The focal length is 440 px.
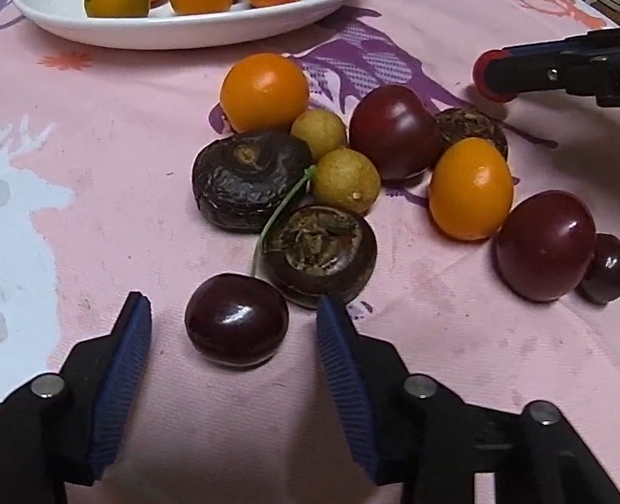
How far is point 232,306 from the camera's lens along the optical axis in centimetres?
11.8

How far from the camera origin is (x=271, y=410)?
125mm

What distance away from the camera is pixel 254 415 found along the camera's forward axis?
0.403 feet

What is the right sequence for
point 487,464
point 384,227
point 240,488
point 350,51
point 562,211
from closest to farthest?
point 487,464
point 240,488
point 562,211
point 384,227
point 350,51

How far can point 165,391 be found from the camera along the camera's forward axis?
12.3 cm

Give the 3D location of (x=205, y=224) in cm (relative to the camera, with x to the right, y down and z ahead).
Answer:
(-3.9, -1.0, 16.1)

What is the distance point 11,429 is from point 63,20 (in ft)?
0.655

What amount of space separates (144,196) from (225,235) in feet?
0.125

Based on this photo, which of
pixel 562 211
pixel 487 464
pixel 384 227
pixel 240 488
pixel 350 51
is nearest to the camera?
pixel 487 464

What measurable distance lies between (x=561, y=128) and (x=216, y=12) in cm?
21.5

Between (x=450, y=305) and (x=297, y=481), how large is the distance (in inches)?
3.16

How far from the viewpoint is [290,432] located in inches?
4.80

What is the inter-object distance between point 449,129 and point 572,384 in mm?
118

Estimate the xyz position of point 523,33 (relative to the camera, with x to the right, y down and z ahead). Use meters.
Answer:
(0.181, -0.165, 0.289)

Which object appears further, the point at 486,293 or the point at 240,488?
the point at 486,293

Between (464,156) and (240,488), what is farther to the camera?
(464,156)

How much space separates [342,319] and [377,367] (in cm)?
2.1

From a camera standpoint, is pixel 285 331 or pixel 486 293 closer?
pixel 285 331

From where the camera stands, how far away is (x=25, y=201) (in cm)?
15.2

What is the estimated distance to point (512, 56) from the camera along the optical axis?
17.9cm

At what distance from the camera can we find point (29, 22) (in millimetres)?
226

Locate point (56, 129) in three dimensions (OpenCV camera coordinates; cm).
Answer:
(-11.9, -5.7, 17.4)

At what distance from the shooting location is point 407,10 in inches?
10.91
